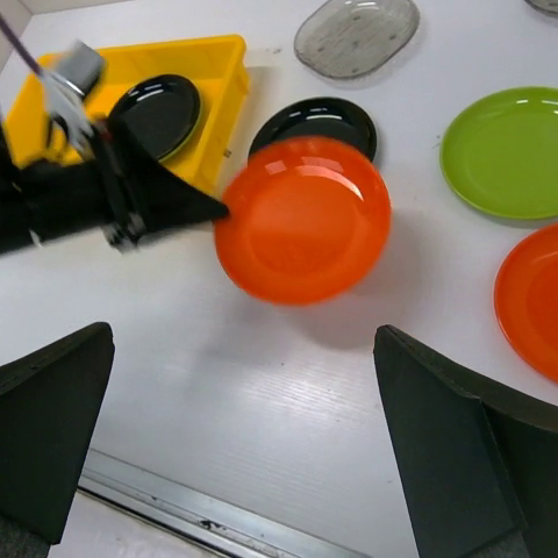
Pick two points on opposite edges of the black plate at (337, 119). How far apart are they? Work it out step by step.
Actual span ≈ 13.4 cm
Opposite edges: (264, 124), (374, 130)
Span in the image = √((374 - 264)² + (130 - 124)²) = 110 px
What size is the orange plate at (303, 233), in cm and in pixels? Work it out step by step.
Actual span ≈ 14.7 cm
Opposite edges: (276, 303), (330, 140)
Span in the image = √((330 - 276)² + (303 - 140)²) = 172 px
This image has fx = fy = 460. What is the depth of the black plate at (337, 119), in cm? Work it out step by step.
Depth = focal length · actual span / span in the image = 460 · 13.4 / 110 = 56.0 cm
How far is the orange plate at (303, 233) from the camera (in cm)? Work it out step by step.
Depth = focal length · actual span / span in the image = 460 · 14.7 / 172 = 39.3 cm
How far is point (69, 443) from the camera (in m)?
0.116
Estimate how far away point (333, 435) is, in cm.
41.3
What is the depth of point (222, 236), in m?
0.404
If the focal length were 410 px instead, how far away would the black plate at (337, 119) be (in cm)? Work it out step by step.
Depth = focal length · actual span / span in the image = 410 · 13.4 / 110 = 49.9 cm
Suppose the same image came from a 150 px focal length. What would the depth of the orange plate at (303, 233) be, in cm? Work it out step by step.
Depth = focal length · actual span / span in the image = 150 · 14.7 / 172 = 12.8 cm
